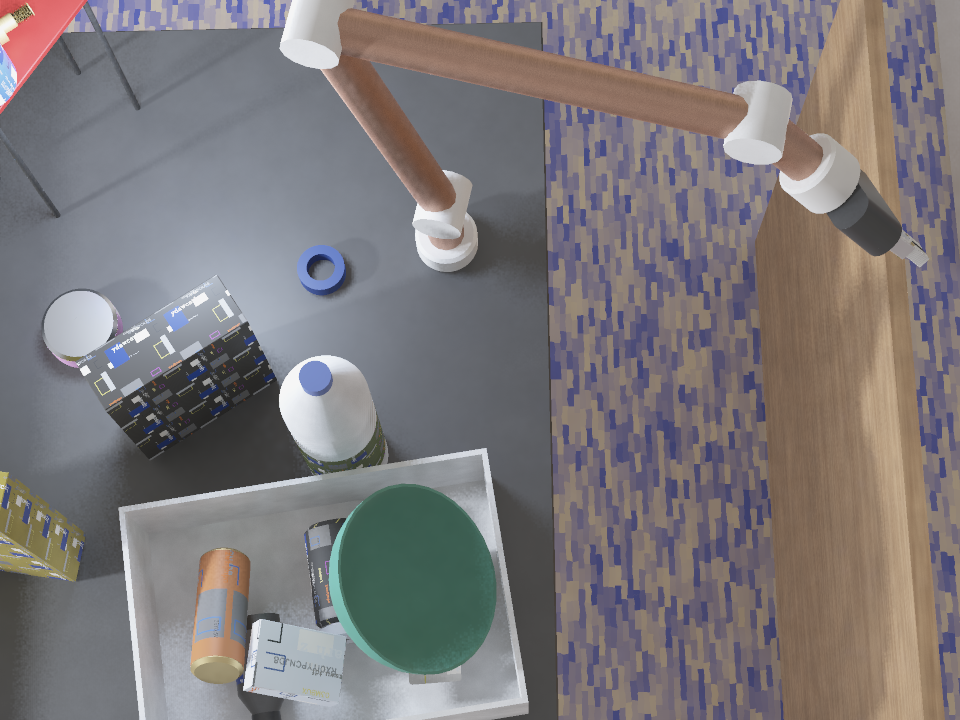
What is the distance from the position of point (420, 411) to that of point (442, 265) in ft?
0.543

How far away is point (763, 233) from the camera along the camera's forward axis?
2683 mm

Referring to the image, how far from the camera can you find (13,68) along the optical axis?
5.619 ft

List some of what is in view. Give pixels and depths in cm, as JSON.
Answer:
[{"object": "box", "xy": [295, 663], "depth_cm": 172.7}]

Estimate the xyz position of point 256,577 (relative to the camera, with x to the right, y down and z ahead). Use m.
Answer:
(-0.240, 0.234, 1.854)

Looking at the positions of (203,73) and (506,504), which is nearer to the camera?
(506,504)

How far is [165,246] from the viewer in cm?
197.0

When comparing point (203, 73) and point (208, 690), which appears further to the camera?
point (203, 73)

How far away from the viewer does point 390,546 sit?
1.753 metres

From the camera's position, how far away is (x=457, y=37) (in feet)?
4.935

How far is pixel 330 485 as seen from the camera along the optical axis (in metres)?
1.791

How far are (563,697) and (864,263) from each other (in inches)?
37.67

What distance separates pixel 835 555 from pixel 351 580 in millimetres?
691

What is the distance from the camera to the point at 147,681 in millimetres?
1737

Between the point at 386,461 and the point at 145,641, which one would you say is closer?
the point at 145,641

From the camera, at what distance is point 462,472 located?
1.830 meters

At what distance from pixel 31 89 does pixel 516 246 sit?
23.79 inches

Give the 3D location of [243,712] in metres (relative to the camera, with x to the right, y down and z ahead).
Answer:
(-0.248, 0.370, 1.812)
